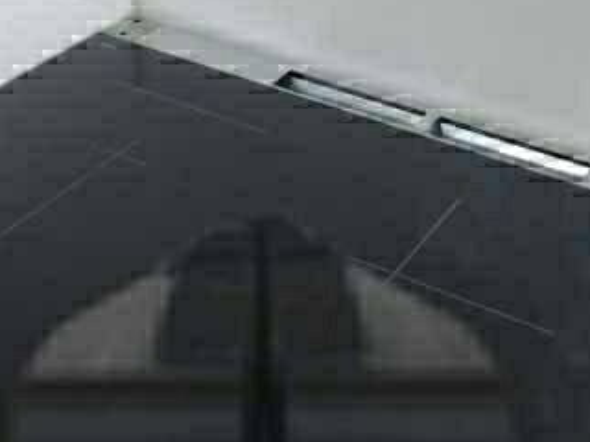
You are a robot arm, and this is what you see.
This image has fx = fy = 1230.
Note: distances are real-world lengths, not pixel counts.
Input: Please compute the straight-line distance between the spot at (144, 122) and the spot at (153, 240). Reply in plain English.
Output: The 3D distance between the spot at (144, 122) and the spot at (153, 240) comes to 137 millimeters.
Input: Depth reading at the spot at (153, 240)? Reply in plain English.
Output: From where the picture was taken, the spot at (153, 240) is about 763 millimeters away.
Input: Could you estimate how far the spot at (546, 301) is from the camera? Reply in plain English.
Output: The photo places the spot at (546, 301) at a depth of 760 millimeters.
